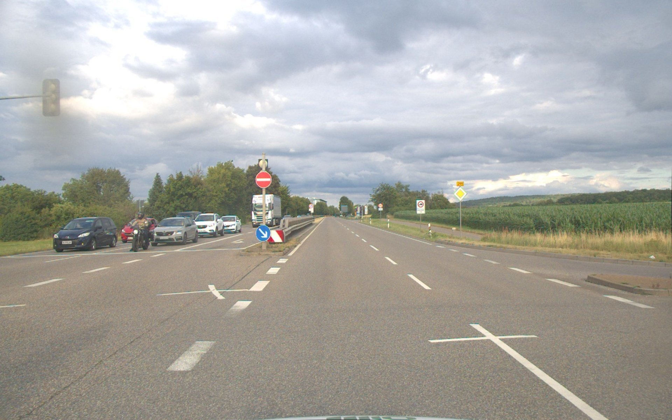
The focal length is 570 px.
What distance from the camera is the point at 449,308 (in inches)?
377

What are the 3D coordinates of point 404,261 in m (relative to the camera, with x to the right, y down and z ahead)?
(2.08, 1.76, 18.82)

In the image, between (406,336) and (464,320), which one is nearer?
(406,336)

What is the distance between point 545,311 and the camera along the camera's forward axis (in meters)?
9.41

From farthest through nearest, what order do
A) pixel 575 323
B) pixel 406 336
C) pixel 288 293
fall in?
pixel 288 293 > pixel 575 323 > pixel 406 336

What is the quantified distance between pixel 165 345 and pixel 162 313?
2273mm

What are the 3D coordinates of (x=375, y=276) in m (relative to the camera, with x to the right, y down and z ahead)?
(0.85, 1.68, 14.25)

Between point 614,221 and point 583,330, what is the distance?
32.3 meters

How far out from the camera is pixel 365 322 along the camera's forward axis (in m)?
8.26

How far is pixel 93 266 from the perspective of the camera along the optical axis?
18.3 meters

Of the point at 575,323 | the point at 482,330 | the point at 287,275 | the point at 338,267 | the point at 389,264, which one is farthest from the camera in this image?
the point at 389,264

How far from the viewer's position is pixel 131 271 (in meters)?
15.9

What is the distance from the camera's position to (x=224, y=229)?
42.2 meters

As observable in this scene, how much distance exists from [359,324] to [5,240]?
83228mm

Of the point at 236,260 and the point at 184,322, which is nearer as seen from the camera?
the point at 184,322

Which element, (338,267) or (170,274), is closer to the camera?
(170,274)

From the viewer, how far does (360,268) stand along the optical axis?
16336mm

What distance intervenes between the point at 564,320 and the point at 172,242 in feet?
79.0

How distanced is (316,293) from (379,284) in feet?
6.45

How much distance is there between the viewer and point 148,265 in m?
17.8

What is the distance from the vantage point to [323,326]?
7897 millimetres

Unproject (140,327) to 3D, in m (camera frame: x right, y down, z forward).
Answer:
(-2.80, 1.60, 7.85)

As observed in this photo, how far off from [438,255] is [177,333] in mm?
16060
